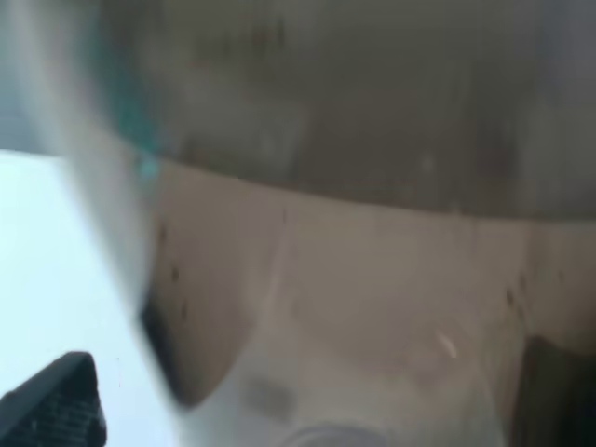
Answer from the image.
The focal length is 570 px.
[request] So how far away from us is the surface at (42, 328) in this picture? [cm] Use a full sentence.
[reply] The z-distance from the camera to the surface at (42, 328) is 24.3 cm.
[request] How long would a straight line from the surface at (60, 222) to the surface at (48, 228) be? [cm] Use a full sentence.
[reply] The distance of the surface at (60, 222) from the surface at (48, 228) is about 0.6 cm.
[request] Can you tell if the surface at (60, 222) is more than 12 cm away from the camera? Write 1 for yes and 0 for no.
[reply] 1
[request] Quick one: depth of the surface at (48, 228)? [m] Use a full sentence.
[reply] Measured from the camera, the surface at (48, 228) is 0.263 m away.
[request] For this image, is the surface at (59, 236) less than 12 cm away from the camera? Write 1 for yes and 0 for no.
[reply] 0
